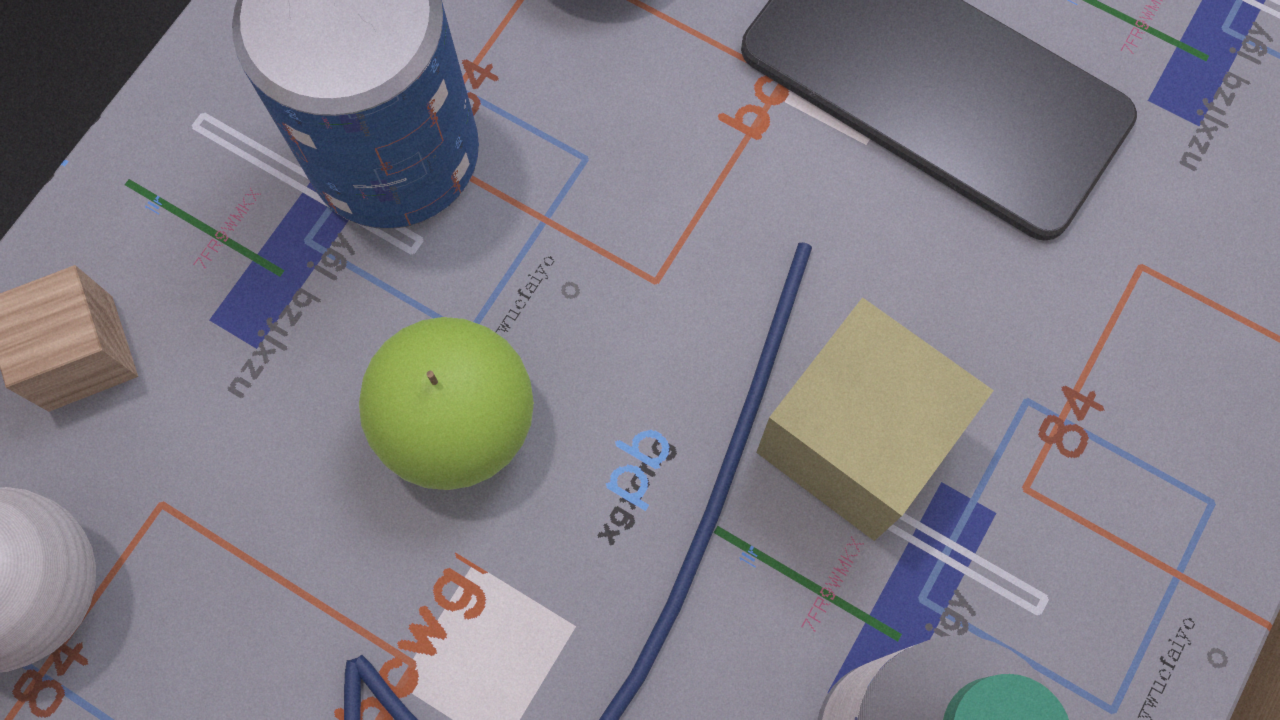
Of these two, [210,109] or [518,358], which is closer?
[518,358]

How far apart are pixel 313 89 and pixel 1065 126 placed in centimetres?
31.1

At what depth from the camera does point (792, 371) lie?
1.725ft

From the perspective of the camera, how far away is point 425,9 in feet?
1.48

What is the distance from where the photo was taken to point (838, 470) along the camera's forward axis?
457 millimetres

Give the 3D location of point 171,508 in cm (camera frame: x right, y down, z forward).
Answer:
(-18.6, 5.9, 51.1)

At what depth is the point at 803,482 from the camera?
50.5cm

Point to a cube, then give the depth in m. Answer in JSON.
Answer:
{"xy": [871, 419], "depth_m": 0.461}

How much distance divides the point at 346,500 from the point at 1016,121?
320 mm

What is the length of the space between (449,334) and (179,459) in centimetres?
13.2

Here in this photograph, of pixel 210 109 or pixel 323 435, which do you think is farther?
pixel 210 109

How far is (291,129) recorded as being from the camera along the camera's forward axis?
0.47m

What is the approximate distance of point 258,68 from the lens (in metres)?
0.44

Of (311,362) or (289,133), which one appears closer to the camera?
(289,133)

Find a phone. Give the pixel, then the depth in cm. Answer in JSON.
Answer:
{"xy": [951, 99], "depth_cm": 55.2}

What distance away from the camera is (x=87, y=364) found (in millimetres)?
497

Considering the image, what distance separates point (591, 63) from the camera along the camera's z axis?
567 millimetres

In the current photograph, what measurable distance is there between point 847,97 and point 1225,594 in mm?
251

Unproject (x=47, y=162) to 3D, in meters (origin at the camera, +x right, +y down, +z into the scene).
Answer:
(-0.725, -0.242, 1.578)
